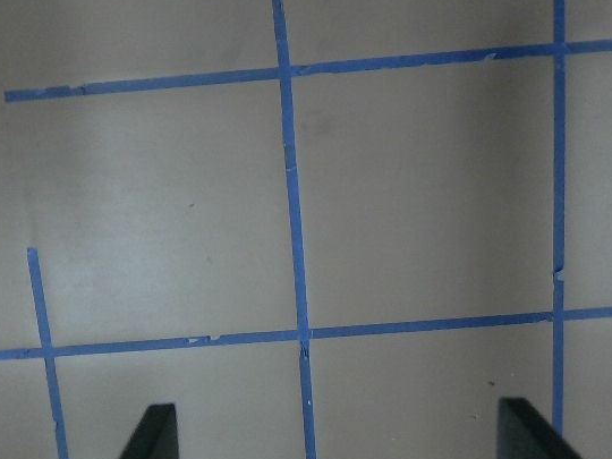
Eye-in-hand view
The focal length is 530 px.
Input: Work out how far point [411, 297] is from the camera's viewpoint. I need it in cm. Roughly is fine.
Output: 50 cm
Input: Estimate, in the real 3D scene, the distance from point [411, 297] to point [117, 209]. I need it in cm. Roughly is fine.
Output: 28 cm
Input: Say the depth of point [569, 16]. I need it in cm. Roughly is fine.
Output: 45 cm
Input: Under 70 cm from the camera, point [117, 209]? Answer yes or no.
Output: yes
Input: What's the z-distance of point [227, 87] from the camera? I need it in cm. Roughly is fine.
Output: 46 cm
